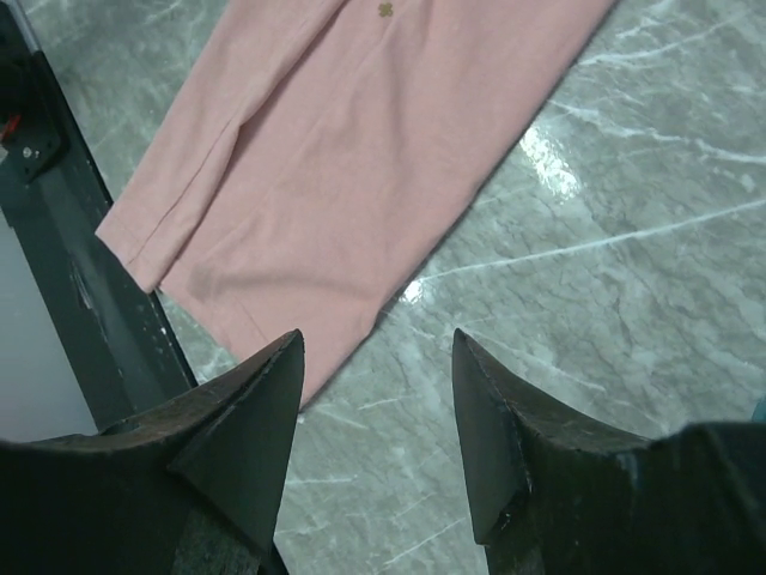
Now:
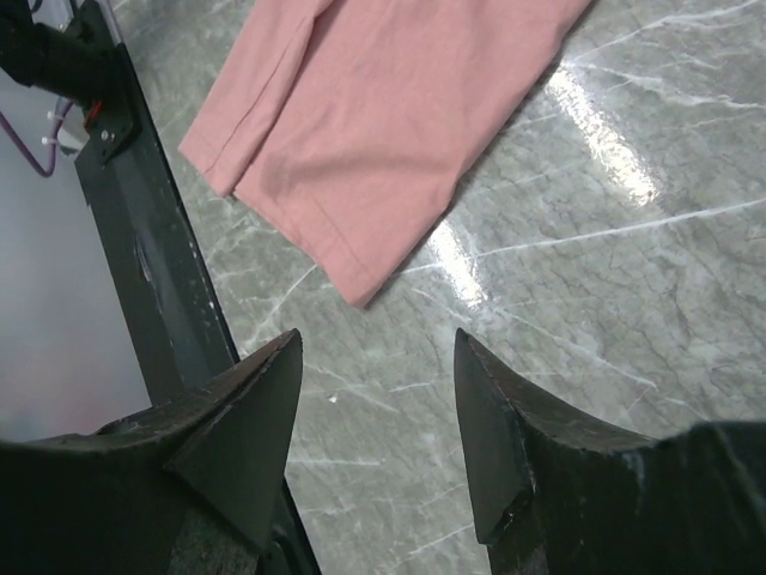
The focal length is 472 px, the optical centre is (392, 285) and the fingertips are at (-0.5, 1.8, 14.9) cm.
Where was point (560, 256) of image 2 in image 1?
[515, 275]
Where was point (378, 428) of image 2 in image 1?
[349, 445]
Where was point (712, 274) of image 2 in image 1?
[649, 289]
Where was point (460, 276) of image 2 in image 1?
[422, 295]
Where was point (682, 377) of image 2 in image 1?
[627, 381]
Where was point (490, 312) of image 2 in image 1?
[452, 328]
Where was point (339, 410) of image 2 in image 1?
[307, 430]
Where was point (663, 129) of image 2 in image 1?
[601, 158]
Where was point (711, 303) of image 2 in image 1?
[649, 314]
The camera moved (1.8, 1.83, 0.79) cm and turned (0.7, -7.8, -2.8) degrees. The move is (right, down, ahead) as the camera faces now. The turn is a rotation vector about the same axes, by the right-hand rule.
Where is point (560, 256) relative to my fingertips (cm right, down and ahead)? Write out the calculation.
In image 1: (515, 275)
Lens distortion: small
With the camera's turn undone = (515, 275) rotated by (-0.7, 7.8, 2.8) degrees = (587, 288)
Disparity in y = 288 - 256 = 32 px
Pixels from centre = 288 - 285 = 3 px
Depth = (focal length * move down - pixels from centre * move ahead) / disparity = (472 * 1.83 - 3 * 0.79) / 32 = (863.76 - 2.37) / 32 = 861.39 / 32 = 26.9 cm
Right of the camera = (x - centre x) * depth / focal length = (560 - 392) * 26.9 / 472 = 9.6 cm
Down from the camera = (y - centre y) * depth / focal length = (256 - 285) * 26.9 / 472 = -1.7 cm
Offset = (right, down, depth) - fingertips = (9.6, -1.7, 26.9) - (-0.5, 1.8, 14.9) = (10.1, -3.5, 12.0) cm
Would closing now pinch that exact spot? no
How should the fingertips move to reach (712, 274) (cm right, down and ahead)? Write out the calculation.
In image 1: (649, 289)
Lens distortion: small
With the camera's turn undone = (649, 289) rotated by (-0.7, 7.8, 2.8) degrees = (739, 311)
Disparity in y = 311 - 274 = 37 px
Pixels from centre = 311 - 285 = 26 px
Depth = (focal length * move down - pixels from centre * move ahead) / disparity = (472 * 1.83 - 26 * 0.79) / 37 = (863.76 - 20.54) / 37 = 843.22 / 37 = 22.8 cm
Right of the camera ≈ 15.7 cm
Down from the camera ≈ -0.5 cm
Offset = (right, down, depth) - fingertips = (15.7, -0.5, 22.8) - (-0.5, 1.8, 14.9) = (16.2, -2.3, 7.9) cm
Would closing now pinch that exact spot? no
